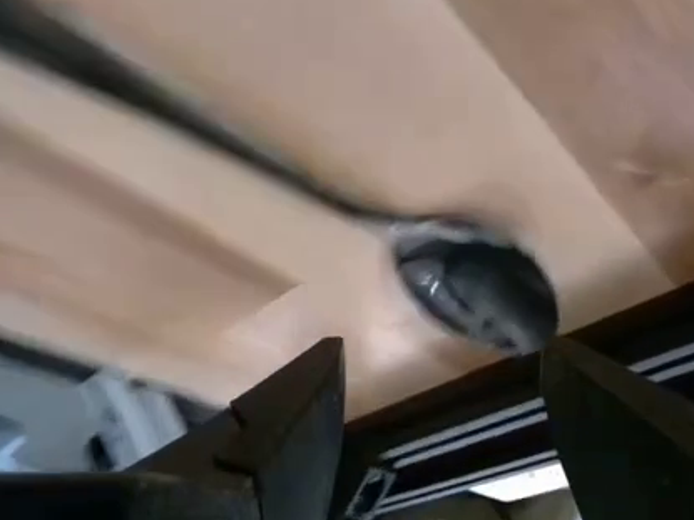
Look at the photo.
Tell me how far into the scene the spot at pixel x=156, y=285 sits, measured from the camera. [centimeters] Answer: about 18 cm
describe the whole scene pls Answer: A dark, glossy spoon-like utensil lies diagonally across a pale wooden surface, with its handle running to the upper left. Two black gripper fingers reach in from the bottom, and past the wood's edge there are blurry grey and white shapes on the left and pale parallel strips on the right. The image is a bit blurred.
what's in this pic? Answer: A dark, shiny spoon or ladle lies on a light wooden surface, with black gripper fingers at the bottom of the frame.
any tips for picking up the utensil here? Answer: Close the fingers across its thin handle rather than on the smooth, rounded bowl.
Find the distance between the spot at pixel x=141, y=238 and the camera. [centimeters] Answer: about 16 cm
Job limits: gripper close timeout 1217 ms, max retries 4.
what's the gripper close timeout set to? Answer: 1217 ms
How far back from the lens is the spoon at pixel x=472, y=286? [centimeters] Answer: about 17 cm
